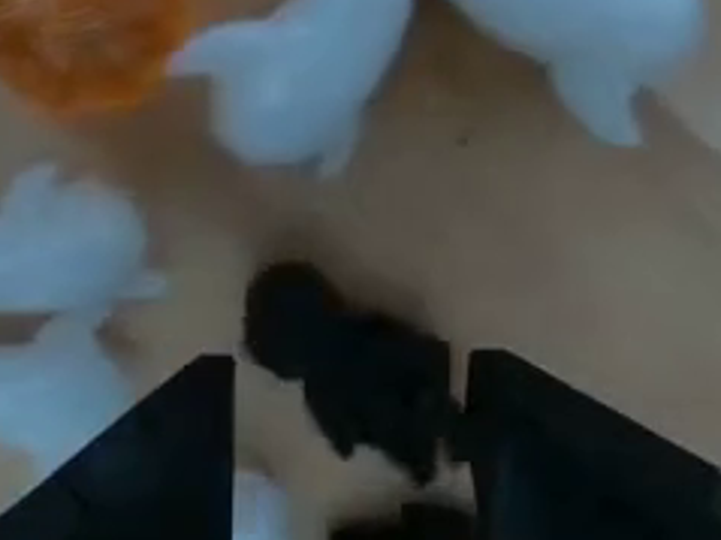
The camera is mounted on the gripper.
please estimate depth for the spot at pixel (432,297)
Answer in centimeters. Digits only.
11.6

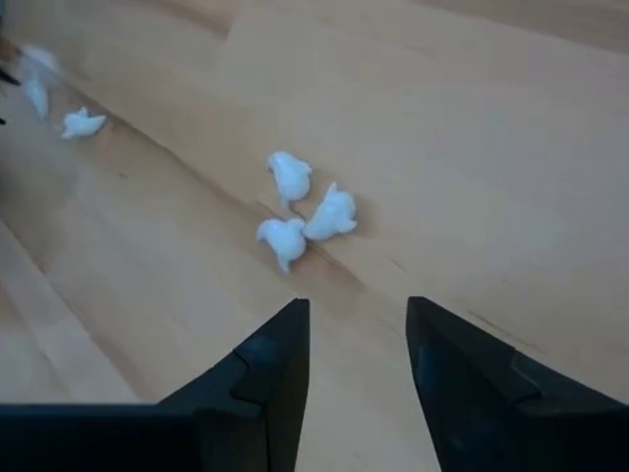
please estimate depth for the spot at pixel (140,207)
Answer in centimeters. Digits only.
26.4

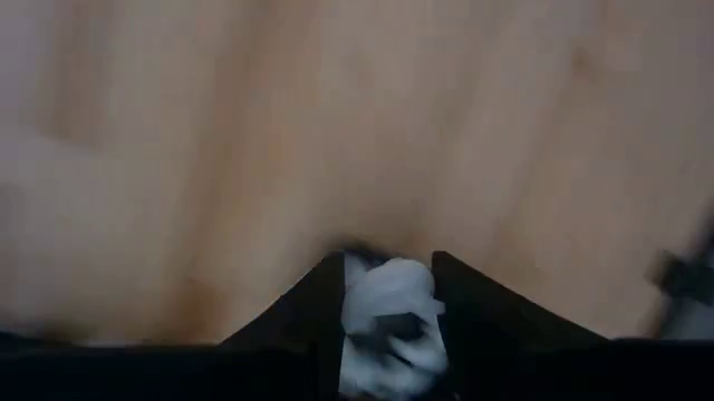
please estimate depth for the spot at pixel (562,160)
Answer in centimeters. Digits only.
23.0

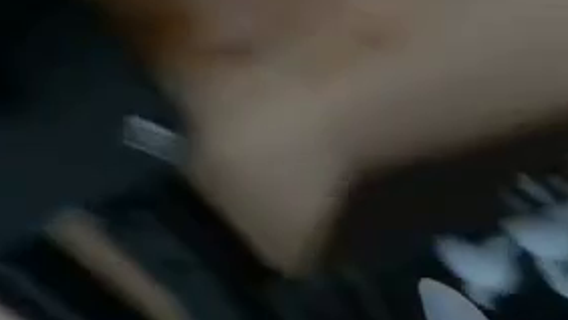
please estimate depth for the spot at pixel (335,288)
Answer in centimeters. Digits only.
15.8

